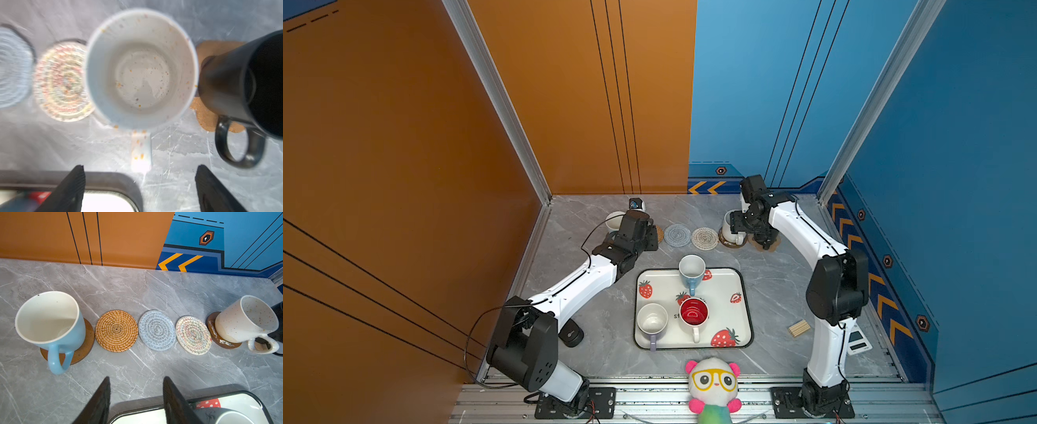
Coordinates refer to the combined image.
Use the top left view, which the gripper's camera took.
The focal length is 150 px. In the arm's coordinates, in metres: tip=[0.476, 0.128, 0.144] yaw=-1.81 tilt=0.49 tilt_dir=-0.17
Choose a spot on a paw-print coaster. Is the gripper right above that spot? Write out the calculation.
Paw-print coaster: at (208, 116)
Going straight down, the gripper lands at: (142, 152)
Gap right in the image ≈ 0.091 m
Gap up in the image ≈ 0.013 m
Image right, in the arm's axes = (cos(yaw), sin(yaw)) = (cos(-1.81), sin(-1.81)) = (-0.237, -0.972)
Image up, in the arm's axes = (-sin(yaw), cos(yaw)) = (0.972, -0.237)
Move = gap right · image right + gap up · image up = 0.091 · (-0.237, -0.972) + 0.013 · (0.972, -0.237) = (-0.009, -0.092) m
New position = tip + move = (0.476, 0.128) + (-0.009, -0.092) = (0.467, 0.036) m
Distance to move = √((-0.009)² + (-0.092)²) = 0.092 m
Lined up (within 0.02 m)? 0.092 ≥ 0.02, so no
